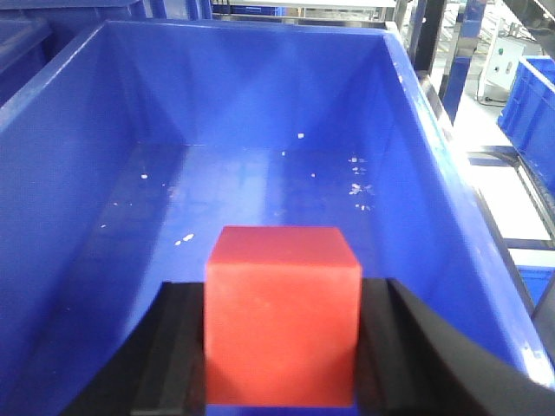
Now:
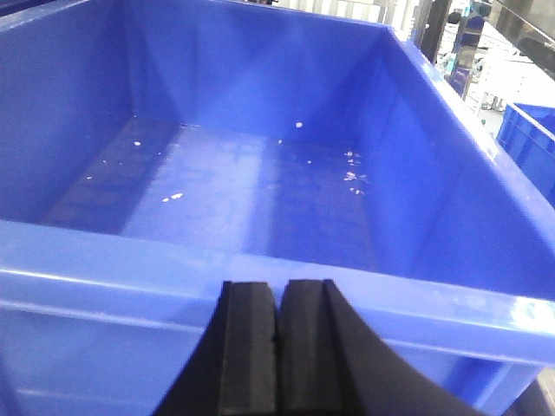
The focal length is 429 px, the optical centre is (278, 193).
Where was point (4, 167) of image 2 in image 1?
[24, 256]
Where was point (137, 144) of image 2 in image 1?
[144, 177]
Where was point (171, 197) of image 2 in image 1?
[183, 239]
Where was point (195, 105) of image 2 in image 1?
[196, 126]
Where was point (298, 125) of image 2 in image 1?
[300, 136]
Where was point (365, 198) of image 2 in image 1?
[371, 213]
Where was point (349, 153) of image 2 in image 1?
[354, 159]
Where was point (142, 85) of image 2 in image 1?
[142, 113]
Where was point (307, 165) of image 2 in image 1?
[311, 179]
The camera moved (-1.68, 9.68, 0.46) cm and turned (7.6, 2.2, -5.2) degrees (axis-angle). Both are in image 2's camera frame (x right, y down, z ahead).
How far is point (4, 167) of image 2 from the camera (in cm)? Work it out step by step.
In image 1: (24, 256)
Lens distortion: small
With the camera's turn undone = (24, 256) rotated by (-7.6, -2.2, 5.2) degrees = (-13, 292)
Parallax in y = 292 - 167 = 125 px
Pixels from centre = 292 - 193 = 99 px
Depth = (focal length * move down - pixels from centre * move ahead) / parallax = (429 * 9.68 - 99 * 0.46) / 125 = (4152.72 - 45.54) / 125 = 4107.18 / 125 = 32.9 cm
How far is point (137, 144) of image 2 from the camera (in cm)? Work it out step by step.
In image 1: (144, 177)
Lens distortion: small
With the camera's turn undone = (144, 177) rotated by (-7.6, -2.2, 5.2) degrees = (125, 221)
Parallax in y = 221 - 144 = 77 px
Pixels from centre = 221 - 193 = 28 px
Depth = (focal length * move down - pixels from centre * move ahead) / parallax = (429 * 9.68 - 28 * 0.46) / 77 = (4152.72 - 12.88) / 77 = 4139.84 / 77 = 53.8 cm
